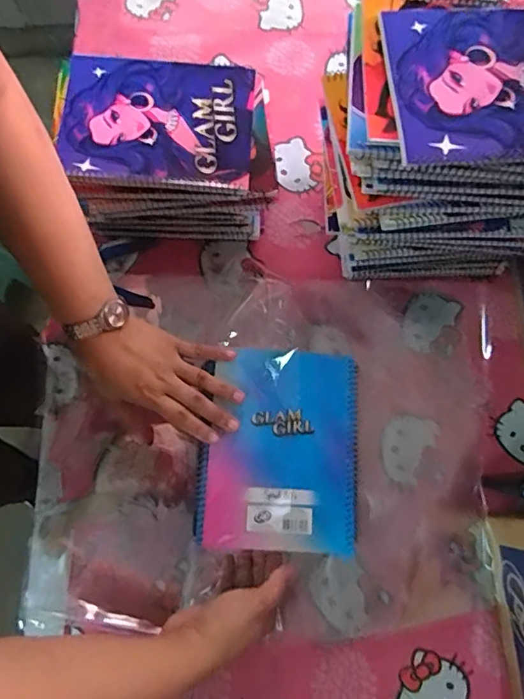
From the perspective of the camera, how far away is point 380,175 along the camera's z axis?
0.425 m

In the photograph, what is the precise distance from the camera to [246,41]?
69.7 centimetres

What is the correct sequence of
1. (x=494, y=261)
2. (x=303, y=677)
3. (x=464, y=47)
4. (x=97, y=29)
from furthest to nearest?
(x=97, y=29) > (x=494, y=261) > (x=303, y=677) > (x=464, y=47)

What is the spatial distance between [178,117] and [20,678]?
0.504 meters

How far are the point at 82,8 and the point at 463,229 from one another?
0.613 m

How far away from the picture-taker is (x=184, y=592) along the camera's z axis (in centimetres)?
50.7

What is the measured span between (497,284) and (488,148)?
0.867ft

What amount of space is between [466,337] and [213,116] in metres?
0.390

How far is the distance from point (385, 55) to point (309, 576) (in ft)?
1.643

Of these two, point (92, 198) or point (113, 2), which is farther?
point (113, 2)

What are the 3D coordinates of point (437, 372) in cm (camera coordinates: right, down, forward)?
(21.1, 2.7, 59.2)

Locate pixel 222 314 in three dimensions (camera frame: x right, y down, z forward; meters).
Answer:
(-0.049, -0.042, 0.601)

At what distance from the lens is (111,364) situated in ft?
1.547

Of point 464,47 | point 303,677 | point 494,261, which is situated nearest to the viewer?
point 464,47

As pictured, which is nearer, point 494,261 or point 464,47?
point 464,47

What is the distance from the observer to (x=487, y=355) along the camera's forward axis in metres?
0.598

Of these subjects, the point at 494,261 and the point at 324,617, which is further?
the point at 494,261

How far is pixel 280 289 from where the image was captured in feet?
1.998

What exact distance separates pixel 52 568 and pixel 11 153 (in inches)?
15.87

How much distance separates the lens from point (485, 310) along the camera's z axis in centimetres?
60.7

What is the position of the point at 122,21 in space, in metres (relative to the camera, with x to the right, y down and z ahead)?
(-0.199, -0.468, 0.702)

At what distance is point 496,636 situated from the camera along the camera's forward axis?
51.4cm

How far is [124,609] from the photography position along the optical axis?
513 mm
